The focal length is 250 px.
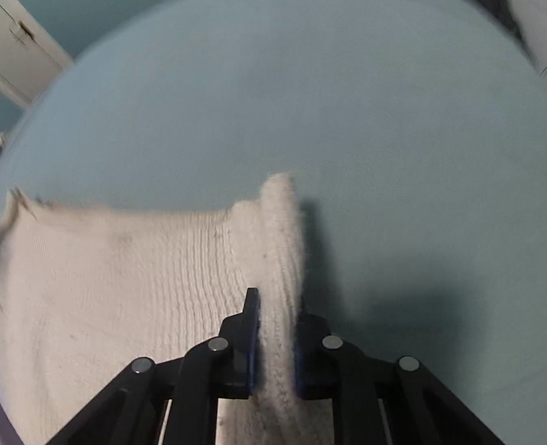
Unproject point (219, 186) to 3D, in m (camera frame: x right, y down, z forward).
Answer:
(-0.034, -0.023, 0.155)

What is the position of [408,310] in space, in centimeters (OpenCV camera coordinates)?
(6.9, 4.5, 10.8)

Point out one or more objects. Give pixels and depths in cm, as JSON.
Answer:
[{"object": "blue bedsheet", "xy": [354, 98], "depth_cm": 15.4}]

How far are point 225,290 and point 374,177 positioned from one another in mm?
106

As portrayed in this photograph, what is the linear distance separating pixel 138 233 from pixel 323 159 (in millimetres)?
135

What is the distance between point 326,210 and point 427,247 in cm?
6.0

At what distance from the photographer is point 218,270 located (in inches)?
5.48

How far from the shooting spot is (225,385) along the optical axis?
65 millimetres

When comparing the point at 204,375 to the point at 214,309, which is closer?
the point at 204,375

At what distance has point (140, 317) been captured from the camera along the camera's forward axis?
0.138 m

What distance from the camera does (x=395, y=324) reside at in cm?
10.8

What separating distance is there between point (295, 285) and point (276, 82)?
0.154m

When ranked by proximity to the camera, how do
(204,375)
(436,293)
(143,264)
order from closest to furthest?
(204,375), (436,293), (143,264)

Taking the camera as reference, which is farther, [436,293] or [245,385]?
[436,293]

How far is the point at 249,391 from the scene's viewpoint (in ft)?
0.214

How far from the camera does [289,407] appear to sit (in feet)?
0.243

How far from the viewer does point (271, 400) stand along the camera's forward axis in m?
0.076

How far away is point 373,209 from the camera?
128 millimetres
